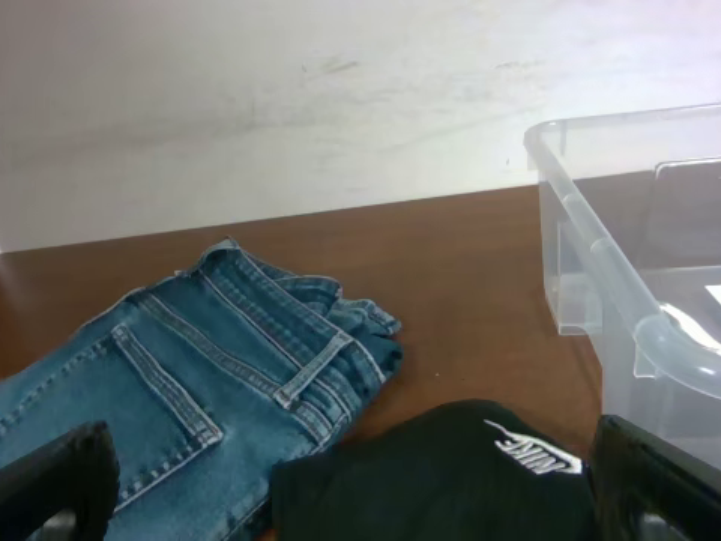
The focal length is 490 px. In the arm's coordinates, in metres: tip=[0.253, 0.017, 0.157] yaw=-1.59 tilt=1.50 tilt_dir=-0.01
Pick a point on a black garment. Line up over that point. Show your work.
Black garment: pixel (460, 466)
Spot straight below the gripper: below the image
Error right in the image: about 0.031 m
Error up in the image: about 0.089 m
Image right, in the arm's axes = (cos(yaw), sin(yaw)) = (cos(-1.59), sin(-1.59)) = (-0.019, -1.000)
Image up, in the arm's axes = (-sin(yaw), cos(yaw)) = (1.000, -0.019)
Move = error right * image right + error up * image up = 0.031 * (-0.019, -1.000) + 0.089 * (1.000, -0.019) = (0.088, -0.033) m
Goal = tip + move = (0.253, 0.017) + (0.088, -0.033) = (0.341, -0.016) m
Length of the move = sqrt(0.088^2 + (-0.033)^2) = 0.094 m
Already lined up (within 0.02 m)? 0.094 >= 0.02, so no
